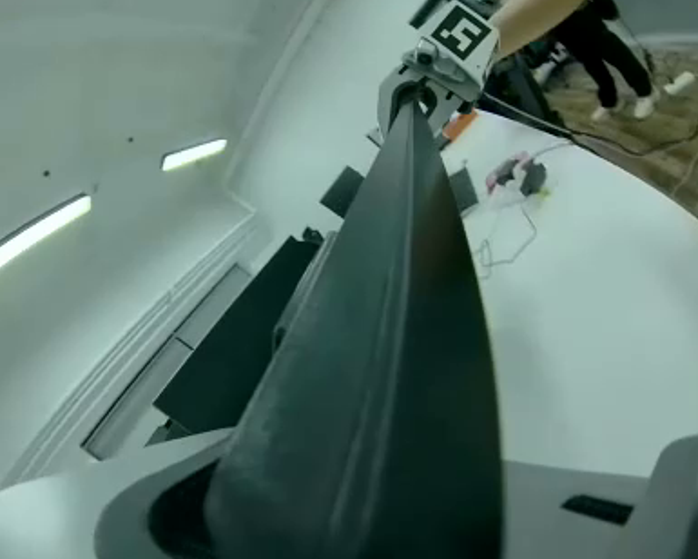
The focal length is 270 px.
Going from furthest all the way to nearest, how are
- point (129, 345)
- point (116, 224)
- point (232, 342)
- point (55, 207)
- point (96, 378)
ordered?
point (116, 224), point (129, 345), point (96, 378), point (55, 207), point (232, 342)

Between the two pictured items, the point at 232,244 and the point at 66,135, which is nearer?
the point at 66,135

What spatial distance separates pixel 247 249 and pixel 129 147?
96.20 inches

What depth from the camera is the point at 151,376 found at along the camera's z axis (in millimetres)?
2675

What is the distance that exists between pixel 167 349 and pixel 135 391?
0.69 m

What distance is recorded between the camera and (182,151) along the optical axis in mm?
2648

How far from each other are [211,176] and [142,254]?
198.3 cm

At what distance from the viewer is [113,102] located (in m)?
1.83

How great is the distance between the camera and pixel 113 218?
8.647 ft

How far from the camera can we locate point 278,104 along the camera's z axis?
11.541 feet

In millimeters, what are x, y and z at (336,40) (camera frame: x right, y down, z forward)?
(-14, -3037, 2915)

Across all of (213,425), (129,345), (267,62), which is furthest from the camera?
(267,62)

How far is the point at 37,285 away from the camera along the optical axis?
1837mm

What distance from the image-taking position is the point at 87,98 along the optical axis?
154.2cm

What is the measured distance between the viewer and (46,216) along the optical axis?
127.5 cm

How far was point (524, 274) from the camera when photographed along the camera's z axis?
591 millimetres

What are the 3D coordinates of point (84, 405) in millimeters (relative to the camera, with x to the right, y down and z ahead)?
(-2534, 1252, 1730)

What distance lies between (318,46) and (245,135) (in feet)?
5.67

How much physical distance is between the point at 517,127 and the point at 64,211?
2963 millimetres

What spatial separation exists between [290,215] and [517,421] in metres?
4.46

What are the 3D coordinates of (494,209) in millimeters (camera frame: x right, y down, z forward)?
(477, -226, 871)

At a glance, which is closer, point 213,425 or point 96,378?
point 213,425
